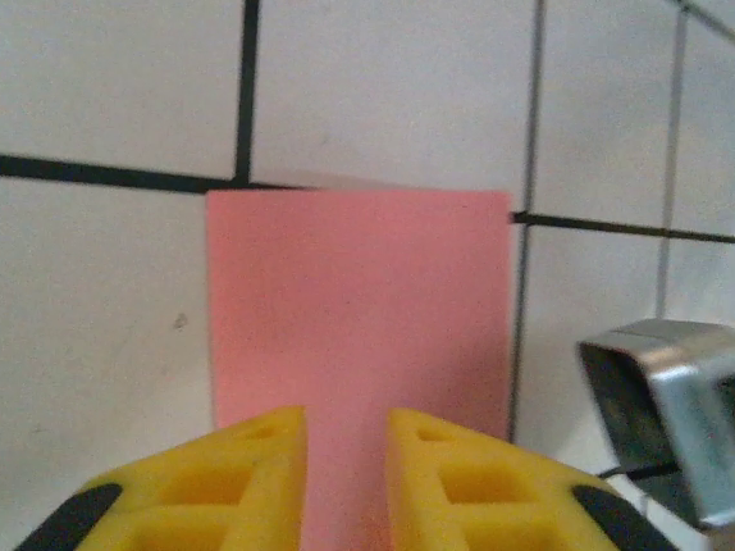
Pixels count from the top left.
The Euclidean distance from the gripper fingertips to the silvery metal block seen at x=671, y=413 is 77 mm.
